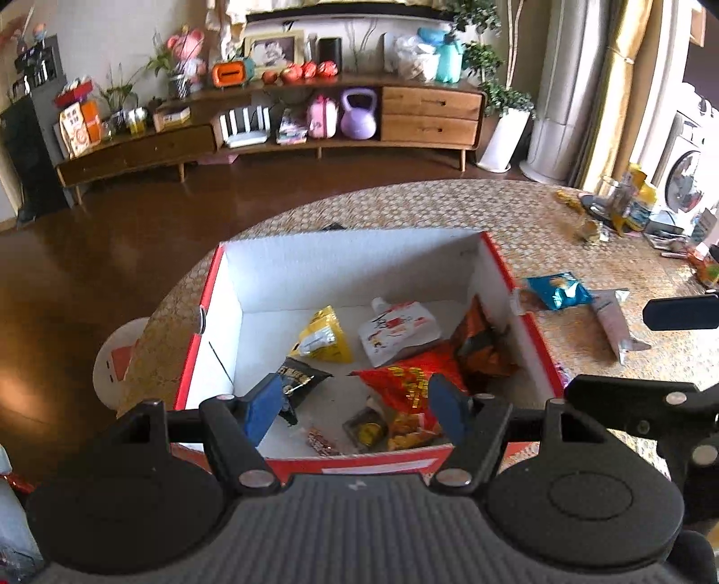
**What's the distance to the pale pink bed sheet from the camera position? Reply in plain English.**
The camera can't see the pale pink bed sheet from here.

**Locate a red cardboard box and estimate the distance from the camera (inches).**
525,314, 10.1 in

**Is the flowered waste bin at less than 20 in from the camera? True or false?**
There isn't a flowered waste bin in this view.

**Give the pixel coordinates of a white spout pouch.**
398,330

